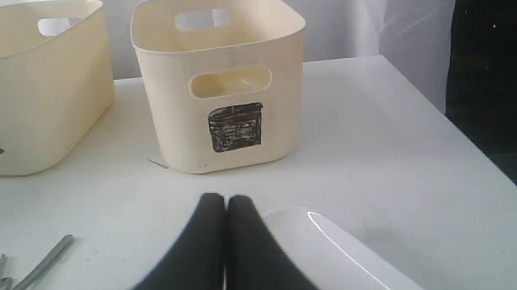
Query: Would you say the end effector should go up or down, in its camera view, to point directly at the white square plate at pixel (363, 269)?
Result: down
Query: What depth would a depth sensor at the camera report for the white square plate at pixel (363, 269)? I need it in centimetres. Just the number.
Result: 34.2
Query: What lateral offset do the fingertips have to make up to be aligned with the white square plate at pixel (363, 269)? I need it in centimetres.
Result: right 10.7
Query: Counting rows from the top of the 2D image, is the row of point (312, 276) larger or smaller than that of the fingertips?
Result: larger
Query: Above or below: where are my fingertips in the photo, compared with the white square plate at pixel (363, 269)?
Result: above
